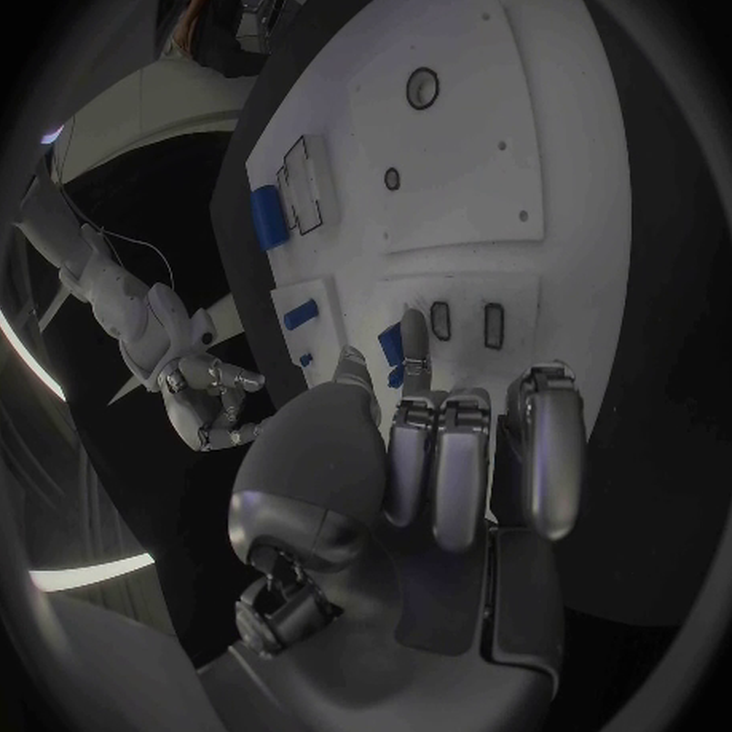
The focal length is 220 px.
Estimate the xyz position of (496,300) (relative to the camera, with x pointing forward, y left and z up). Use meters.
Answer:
(0.108, -0.074, 0.030)

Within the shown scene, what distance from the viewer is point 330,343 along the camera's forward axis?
0.24 meters

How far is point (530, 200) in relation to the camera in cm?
7.4

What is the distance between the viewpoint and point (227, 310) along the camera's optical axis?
1.33 meters

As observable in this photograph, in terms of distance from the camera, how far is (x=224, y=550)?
0.86 m

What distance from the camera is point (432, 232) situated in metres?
0.12

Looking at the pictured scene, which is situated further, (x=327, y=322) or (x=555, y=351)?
(x=327, y=322)

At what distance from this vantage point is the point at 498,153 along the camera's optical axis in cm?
7.5

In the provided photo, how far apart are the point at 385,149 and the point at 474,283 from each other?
90 mm

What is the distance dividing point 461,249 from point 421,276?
0.03 meters

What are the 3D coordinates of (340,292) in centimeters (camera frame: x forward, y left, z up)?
(21.6, 2.6, 6.0)

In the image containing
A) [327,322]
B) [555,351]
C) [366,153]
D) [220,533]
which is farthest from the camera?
[220,533]

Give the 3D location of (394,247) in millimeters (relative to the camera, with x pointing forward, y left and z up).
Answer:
(143, -20, 66)

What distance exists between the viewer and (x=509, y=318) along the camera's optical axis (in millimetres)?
106

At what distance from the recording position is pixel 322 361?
26.9 cm

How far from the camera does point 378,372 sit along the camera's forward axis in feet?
0.72

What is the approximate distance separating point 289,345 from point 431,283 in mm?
252

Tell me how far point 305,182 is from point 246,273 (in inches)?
12.92

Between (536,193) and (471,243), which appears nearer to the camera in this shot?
(536,193)

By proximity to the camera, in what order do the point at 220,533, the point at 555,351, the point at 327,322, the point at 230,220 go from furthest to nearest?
the point at 220,533, the point at 230,220, the point at 327,322, the point at 555,351

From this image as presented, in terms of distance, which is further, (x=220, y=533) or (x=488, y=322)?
(x=220, y=533)

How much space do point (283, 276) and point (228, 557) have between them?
123.1cm

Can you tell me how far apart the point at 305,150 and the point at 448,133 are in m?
0.12
